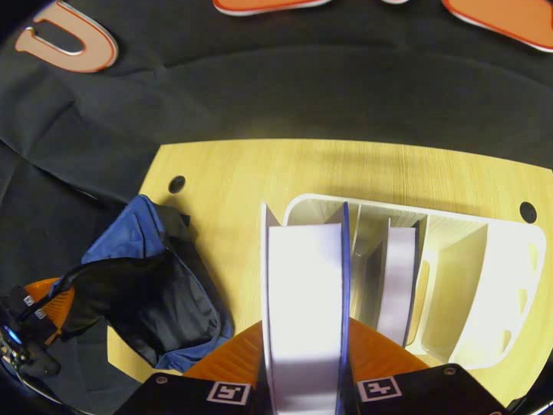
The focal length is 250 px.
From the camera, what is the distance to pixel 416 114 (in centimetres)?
33.8

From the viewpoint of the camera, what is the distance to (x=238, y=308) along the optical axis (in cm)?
45.0

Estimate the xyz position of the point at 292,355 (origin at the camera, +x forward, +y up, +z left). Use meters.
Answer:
(0.094, -0.077, -0.006)

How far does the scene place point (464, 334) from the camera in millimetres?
199

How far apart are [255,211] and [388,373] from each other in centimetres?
46.4

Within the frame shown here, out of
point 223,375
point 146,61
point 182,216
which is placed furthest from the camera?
point 182,216

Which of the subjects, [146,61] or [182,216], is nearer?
[146,61]

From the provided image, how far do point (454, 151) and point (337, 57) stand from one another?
37.7cm

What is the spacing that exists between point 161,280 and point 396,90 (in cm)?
58.4

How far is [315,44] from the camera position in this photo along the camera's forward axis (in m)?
0.233

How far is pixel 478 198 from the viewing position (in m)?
0.386

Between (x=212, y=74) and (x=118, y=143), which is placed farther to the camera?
(x=118, y=143)

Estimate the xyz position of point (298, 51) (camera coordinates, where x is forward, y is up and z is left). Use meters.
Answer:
(0.252, 0.225, -0.023)

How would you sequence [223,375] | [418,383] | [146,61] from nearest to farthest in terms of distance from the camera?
[418,383], [223,375], [146,61]

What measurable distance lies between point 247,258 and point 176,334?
0.813 feet

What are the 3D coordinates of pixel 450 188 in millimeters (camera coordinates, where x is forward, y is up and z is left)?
(414, 49, -354)

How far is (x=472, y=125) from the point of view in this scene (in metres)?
0.309

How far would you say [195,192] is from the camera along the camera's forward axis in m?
0.589

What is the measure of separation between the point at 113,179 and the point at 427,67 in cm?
91.1

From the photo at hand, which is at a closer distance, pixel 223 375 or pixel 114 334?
pixel 223 375

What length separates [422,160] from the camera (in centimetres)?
45.3

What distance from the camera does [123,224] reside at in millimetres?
482

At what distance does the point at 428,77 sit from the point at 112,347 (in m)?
0.988
